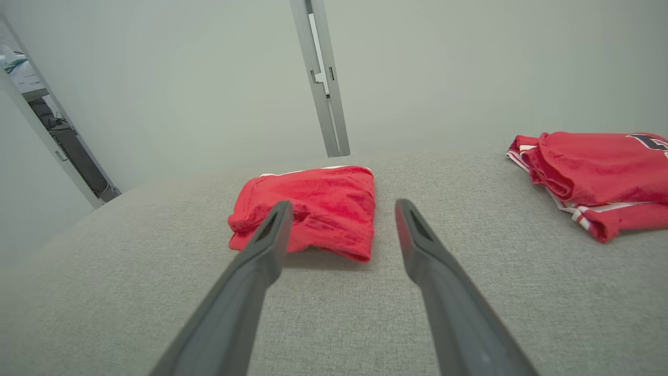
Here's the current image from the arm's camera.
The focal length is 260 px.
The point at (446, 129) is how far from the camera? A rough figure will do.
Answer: I'd say 29 inches.
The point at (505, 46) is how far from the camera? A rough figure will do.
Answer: I'd say 24 inches.
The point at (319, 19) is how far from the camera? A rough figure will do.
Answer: I'd say 26 inches.
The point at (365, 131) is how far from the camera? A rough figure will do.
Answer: I'd say 31 inches.
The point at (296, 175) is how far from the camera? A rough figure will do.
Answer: I'd say 13 inches.
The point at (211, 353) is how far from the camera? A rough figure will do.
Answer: I'd say 2 inches.
